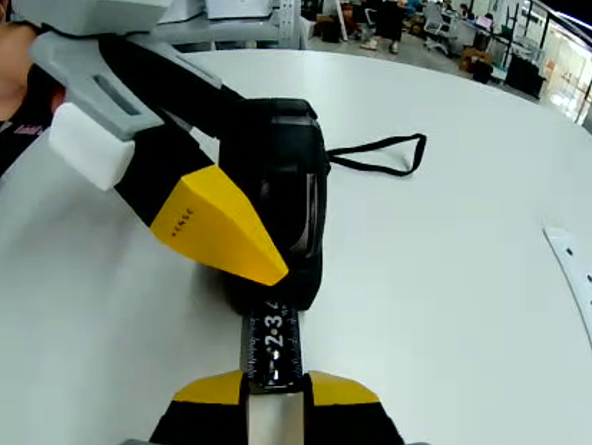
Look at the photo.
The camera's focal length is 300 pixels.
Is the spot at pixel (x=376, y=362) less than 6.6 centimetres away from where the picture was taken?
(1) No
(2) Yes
1
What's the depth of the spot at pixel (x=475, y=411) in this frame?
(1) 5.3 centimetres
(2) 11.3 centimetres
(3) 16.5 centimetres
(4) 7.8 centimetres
2
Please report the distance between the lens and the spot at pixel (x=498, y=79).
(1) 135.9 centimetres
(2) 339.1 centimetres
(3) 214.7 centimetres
2
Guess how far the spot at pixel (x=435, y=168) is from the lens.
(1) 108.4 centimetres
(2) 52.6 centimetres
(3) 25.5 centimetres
3
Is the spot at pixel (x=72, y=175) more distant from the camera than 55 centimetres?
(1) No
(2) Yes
1
